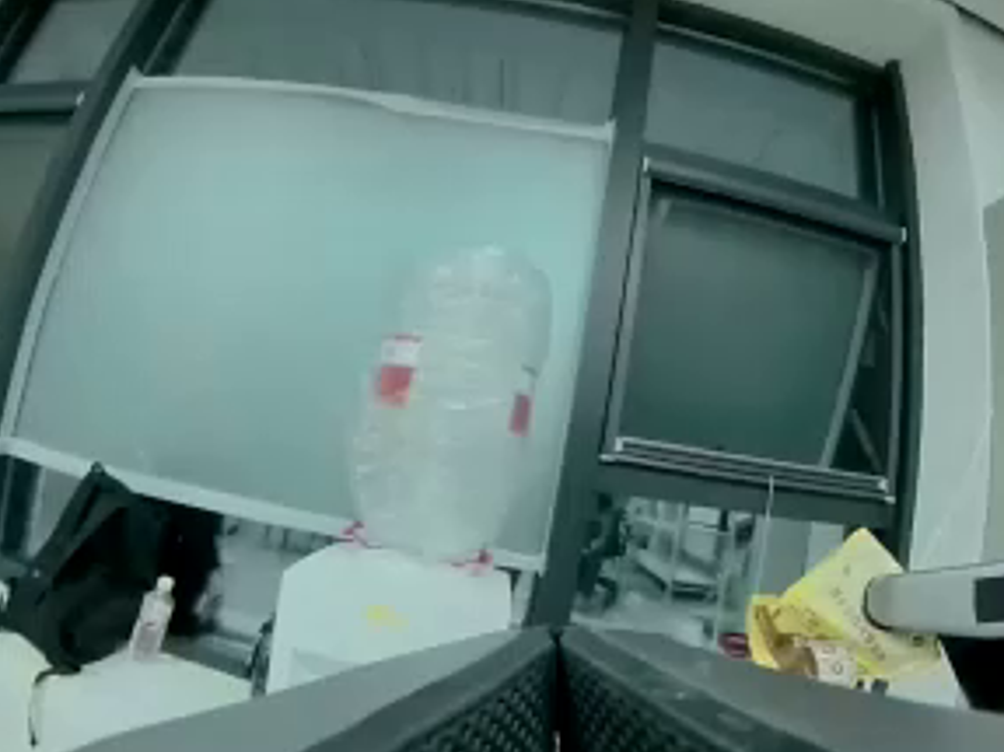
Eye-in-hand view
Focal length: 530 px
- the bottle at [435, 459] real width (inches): 9.8
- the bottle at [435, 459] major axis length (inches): 18.2
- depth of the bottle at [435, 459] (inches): 28.1
